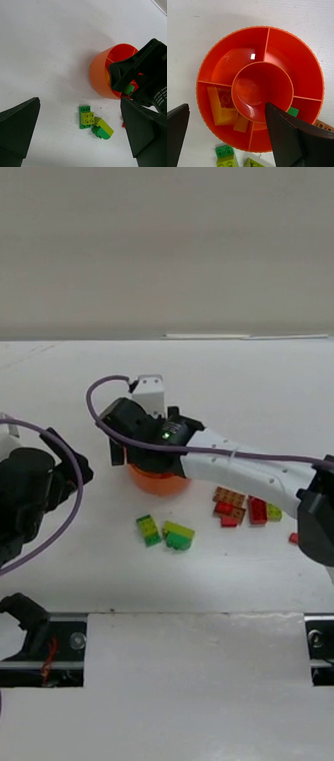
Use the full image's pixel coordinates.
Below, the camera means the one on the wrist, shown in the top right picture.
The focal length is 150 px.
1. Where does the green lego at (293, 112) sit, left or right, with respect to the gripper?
Right
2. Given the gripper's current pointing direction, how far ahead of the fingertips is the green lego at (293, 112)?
1.6 cm
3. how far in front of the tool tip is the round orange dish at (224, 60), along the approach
11.0 cm
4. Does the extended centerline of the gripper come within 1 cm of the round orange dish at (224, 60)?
No
